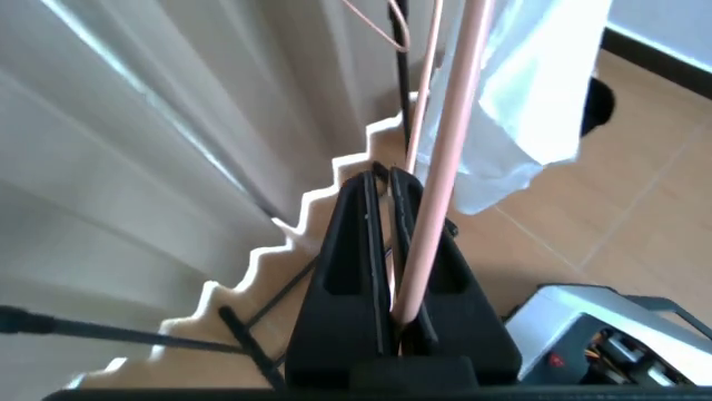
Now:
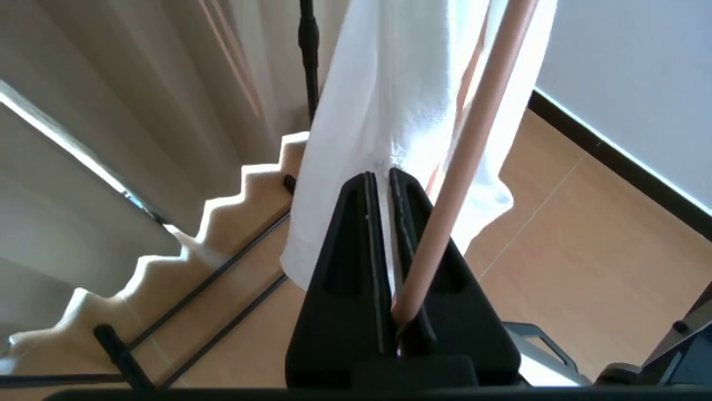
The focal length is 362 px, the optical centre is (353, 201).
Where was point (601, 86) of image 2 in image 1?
out of view
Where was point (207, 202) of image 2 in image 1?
[304, 194]
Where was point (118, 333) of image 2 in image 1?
[237, 314]
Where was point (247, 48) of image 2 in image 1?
[333, 41]
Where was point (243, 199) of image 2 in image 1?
[336, 191]
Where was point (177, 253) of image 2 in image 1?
[283, 243]
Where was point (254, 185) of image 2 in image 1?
[344, 177]
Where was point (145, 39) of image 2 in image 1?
[249, 44]
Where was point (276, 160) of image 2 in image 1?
[364, 150]
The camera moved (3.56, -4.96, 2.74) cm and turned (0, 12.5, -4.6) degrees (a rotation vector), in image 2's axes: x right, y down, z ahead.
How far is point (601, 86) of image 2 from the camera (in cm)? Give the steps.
In image 1: out of view, so can't triangulate
Depth ≈ 126.8 cm
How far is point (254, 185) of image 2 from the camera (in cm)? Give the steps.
In image 1: (344, 177)
Lens distortion: small
With the camera's turn undone = (344, 177) rotated by (0, -12.5, 4.6) degrees = (265, 172)
Shift in y = 172 − 185 = -13 px
Pixels from centre = 172 − 201 = -29 px
Depth = (focal length × move down − pixels from centre × move ahead) / shift = (362 × (-4.96) − (-29) × 2.74) / (-13) = (-1795.52 − (-79.46)) / (-13) = -1716.06 / (-13) = 132.0 cm
